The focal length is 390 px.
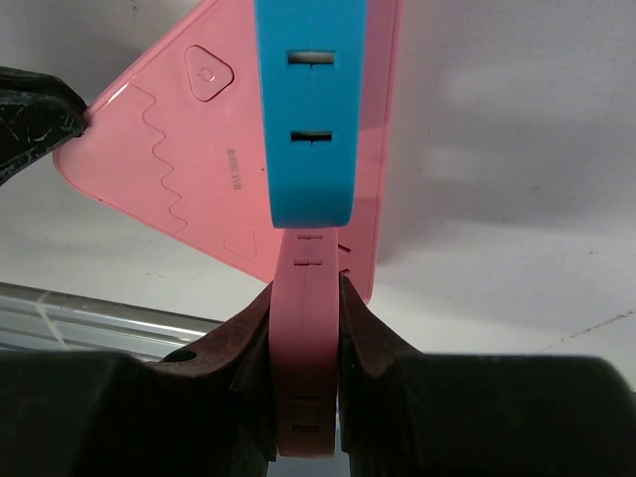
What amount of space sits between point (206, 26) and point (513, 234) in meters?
0.144

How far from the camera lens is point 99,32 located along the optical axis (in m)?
0.154

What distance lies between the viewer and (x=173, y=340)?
0.911 feet

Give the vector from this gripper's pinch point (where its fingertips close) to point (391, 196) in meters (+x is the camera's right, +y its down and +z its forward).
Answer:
(0.034, -0.036, 0.023)

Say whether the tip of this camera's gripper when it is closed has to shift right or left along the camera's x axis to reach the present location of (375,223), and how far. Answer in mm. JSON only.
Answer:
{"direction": "right", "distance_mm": 23}

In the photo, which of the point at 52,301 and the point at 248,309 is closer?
the point at 248,309

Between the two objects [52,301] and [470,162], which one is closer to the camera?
[470,162]

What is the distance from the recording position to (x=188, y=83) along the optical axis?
117 millimetres

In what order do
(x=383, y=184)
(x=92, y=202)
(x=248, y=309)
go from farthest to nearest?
(x=92, y=202)
(x=383, y=184)
(x=248, y=309)

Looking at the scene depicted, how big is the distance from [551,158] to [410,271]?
0.263ft

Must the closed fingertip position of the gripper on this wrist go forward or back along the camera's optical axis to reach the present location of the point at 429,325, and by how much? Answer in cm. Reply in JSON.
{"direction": "forward", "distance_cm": 6.7}

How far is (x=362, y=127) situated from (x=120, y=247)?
0.176 metres

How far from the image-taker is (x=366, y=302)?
167 millimetres

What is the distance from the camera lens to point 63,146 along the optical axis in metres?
0.129

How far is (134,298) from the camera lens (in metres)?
0.259

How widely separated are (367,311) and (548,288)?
0.405 ft

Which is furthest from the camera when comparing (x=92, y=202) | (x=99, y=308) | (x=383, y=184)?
(x=99, y=308)

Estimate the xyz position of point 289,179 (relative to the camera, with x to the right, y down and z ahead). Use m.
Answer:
(-0.008, -0.012, 0.083)

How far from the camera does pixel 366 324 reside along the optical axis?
9.7 centimetres

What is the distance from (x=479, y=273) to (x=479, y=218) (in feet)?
0.106

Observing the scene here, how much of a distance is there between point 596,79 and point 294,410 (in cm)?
14.1

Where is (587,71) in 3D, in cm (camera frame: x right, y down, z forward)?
(8.7, -5.5, 12.8)

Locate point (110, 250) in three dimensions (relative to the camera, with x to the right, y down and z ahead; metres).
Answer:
(-0.130, 0.009, 0.234)

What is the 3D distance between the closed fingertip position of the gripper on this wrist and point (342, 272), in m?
0.015

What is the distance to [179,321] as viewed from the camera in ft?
0.865

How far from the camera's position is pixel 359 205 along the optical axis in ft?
0.458

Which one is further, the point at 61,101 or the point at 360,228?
the point at 360,228
